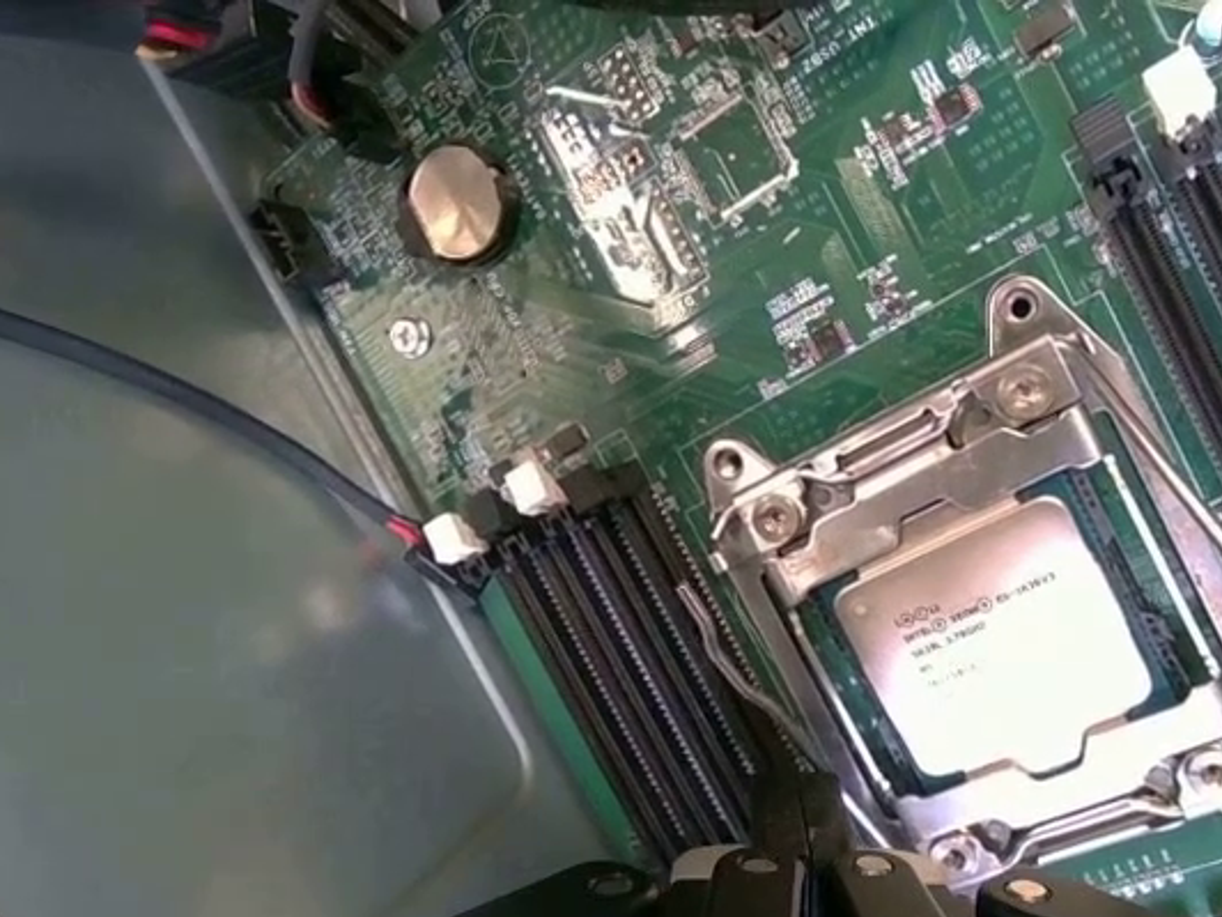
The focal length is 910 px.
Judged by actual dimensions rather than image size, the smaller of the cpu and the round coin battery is the round coin battery.
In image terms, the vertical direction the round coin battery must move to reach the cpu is down.
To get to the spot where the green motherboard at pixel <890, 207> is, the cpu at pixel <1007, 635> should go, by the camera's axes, 2cm to the left, 7cm up and 0cm back.
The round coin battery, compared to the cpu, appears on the left side in the image.
